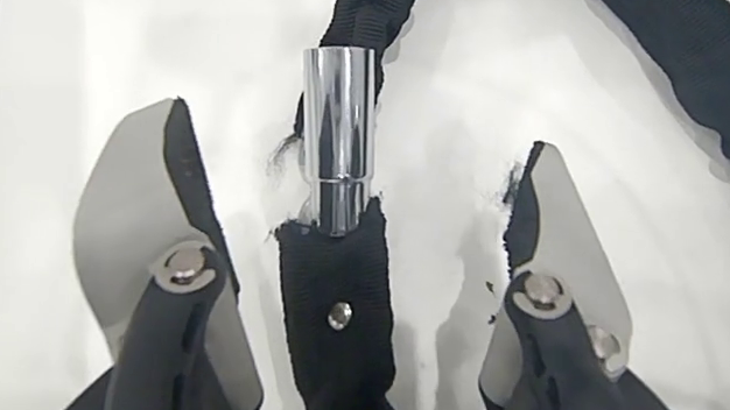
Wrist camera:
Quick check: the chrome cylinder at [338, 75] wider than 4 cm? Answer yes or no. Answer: no
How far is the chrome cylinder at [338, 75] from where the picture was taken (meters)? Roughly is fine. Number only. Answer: 0.15
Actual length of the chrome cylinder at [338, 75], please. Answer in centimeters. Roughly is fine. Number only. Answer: 5
